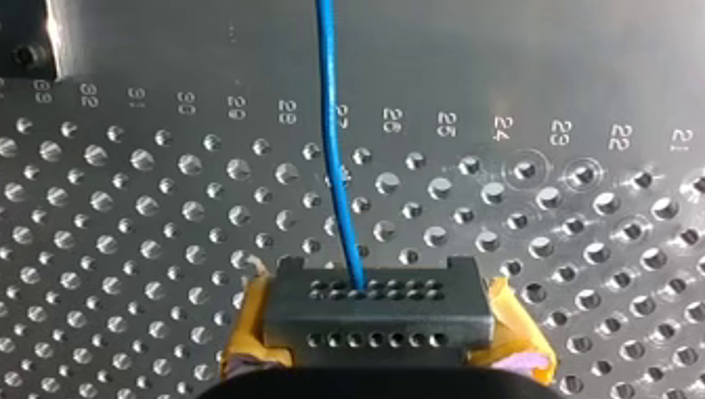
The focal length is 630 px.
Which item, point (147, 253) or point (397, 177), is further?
point (147, 253)

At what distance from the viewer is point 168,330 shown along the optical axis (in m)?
0.285

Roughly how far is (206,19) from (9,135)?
0.101 meters

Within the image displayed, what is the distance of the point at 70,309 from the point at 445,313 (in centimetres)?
23.1

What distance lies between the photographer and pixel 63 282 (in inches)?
11.34

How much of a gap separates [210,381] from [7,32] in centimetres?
16.7

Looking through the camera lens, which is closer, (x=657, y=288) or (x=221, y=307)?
(x=657, y=288)

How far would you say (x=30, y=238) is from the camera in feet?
0.925

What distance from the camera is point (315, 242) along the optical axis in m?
0.258

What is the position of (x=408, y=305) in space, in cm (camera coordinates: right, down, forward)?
(1.0, 2.0, 11.6)

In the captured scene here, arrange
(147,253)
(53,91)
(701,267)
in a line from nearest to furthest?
(701,267), (53,91), (147,253)

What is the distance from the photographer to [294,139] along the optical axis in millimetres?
242

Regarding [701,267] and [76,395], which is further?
[76,395]

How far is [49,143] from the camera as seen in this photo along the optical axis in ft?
0.859

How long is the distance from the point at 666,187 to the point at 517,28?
0.078m

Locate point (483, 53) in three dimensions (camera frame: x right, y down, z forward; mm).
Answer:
(45, -50, 218)

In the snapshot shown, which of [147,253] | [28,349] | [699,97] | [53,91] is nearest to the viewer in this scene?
[699,97]

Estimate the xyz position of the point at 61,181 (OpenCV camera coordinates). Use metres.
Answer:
(-0.121, -0.007, 0.268)

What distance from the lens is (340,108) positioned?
23.4 cm

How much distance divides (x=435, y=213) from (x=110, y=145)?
0.133 m

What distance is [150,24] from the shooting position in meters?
0.236

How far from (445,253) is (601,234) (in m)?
0.058

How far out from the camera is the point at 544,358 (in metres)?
0.115
